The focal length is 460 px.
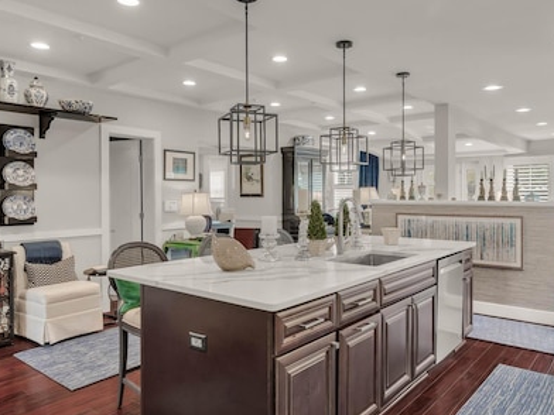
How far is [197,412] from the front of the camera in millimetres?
2097

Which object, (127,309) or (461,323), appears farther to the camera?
(461,323)

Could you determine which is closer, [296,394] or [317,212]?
[296,394]

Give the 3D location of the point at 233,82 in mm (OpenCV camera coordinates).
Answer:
(-485, -1433, 5364)

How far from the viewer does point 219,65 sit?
188 inches

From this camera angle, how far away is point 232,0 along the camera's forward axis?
110 inches

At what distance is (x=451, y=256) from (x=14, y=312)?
3.86 m

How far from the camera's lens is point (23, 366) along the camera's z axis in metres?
3.68

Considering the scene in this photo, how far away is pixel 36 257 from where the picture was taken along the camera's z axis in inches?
183

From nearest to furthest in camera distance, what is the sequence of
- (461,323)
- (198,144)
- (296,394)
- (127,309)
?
(296,394)
(127,309)
(461,323)
(198,144)

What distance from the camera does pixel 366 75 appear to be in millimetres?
4590

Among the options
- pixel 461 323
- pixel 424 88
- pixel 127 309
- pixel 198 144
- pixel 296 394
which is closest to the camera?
pixel 296 394

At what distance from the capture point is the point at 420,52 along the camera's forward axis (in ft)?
12.4

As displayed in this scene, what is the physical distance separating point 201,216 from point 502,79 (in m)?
3.67

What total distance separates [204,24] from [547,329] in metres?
4.16

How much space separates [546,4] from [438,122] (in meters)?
3.23

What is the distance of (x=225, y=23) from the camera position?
355 cm

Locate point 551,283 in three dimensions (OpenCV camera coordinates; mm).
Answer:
(2731, 750, 4482)

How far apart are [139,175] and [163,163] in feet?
1.20

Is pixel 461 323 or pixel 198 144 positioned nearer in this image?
pixel 461 323

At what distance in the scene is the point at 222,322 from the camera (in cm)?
198

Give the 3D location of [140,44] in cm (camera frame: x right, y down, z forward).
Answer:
(-115, -139, 402)

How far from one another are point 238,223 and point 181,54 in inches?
157
